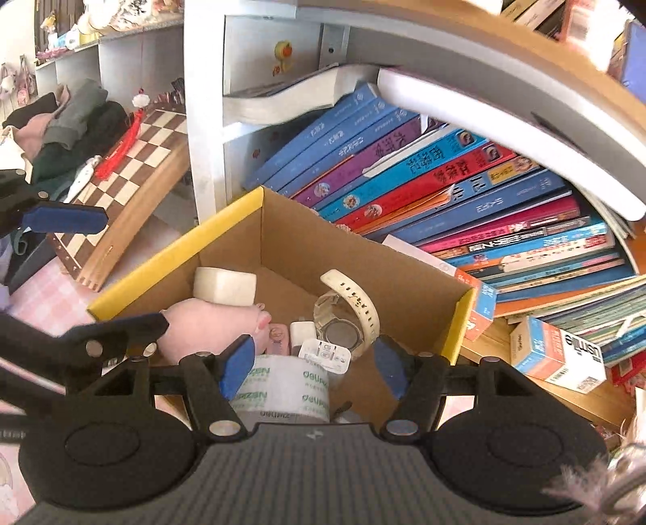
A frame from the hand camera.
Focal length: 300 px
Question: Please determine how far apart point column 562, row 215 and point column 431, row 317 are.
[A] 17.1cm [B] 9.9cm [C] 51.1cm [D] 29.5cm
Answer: A

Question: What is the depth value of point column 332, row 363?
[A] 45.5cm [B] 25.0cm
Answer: B

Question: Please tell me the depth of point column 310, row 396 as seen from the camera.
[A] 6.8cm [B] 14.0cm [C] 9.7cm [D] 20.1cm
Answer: D

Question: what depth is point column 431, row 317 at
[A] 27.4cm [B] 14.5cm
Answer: A

